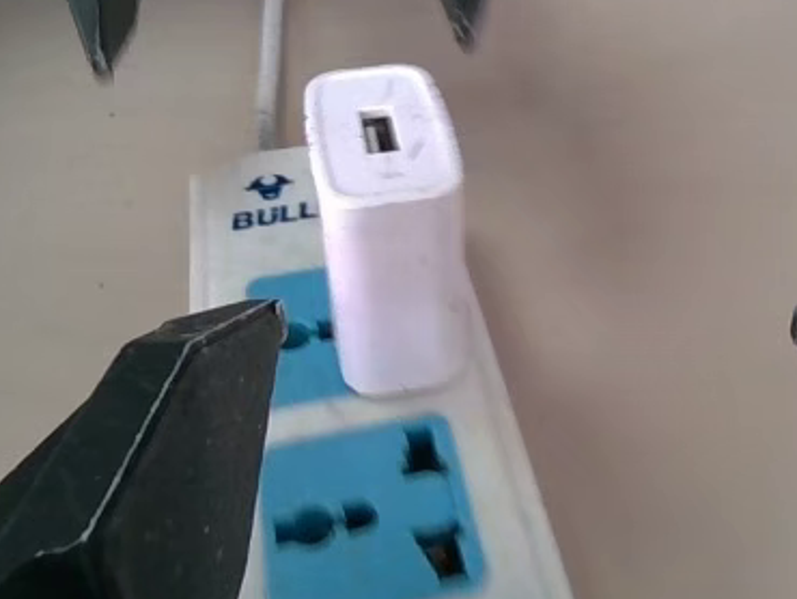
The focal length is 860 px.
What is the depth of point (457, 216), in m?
0.15
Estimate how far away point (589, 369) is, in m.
0.19
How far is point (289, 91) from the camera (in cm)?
26.8
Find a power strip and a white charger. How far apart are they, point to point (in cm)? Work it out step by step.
Power strip: pixel (403, 539), depth ≈ 14.9 cm
White charger: pixel (380, 130), depth ≈ 16.2 cm
Offset in the image plane ≈ 7.3 cm
Depth offset = 16.2 - 14.9 = 1.3 cm
Straight-line distance = √(offset in the image plane² + depth offset²) = √(7.3² + 1.3²) = 7.4 cm
